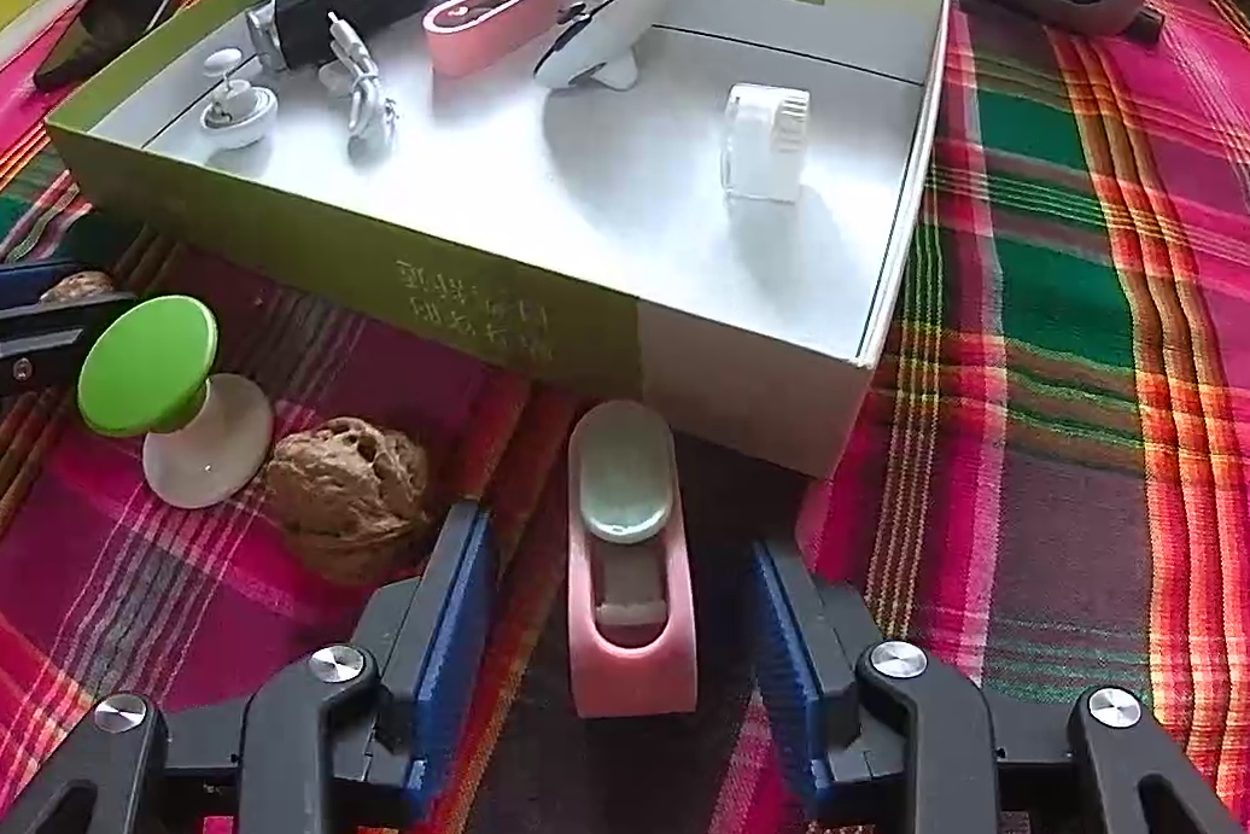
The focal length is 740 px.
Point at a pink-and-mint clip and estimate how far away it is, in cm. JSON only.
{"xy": [629, 584], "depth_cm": 10.1}
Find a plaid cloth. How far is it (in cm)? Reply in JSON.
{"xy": [1186, 438], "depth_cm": 12.9}
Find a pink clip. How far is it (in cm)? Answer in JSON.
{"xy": [508, 12], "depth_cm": 22.1}
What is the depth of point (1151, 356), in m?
0.143
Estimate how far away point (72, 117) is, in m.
0.186
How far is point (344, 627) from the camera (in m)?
0.119
